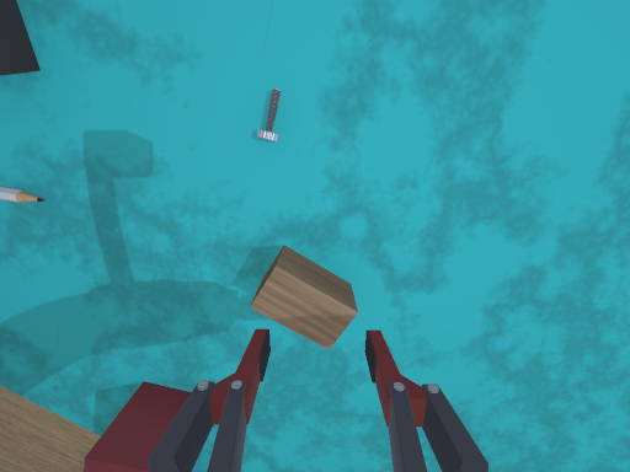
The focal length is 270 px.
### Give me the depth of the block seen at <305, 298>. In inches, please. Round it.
7 in

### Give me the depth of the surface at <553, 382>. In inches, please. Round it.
10 in

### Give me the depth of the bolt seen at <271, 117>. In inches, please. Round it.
7 in

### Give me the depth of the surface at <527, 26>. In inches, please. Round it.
7 in

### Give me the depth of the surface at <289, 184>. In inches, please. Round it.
8 in

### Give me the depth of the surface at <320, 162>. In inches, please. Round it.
8 in

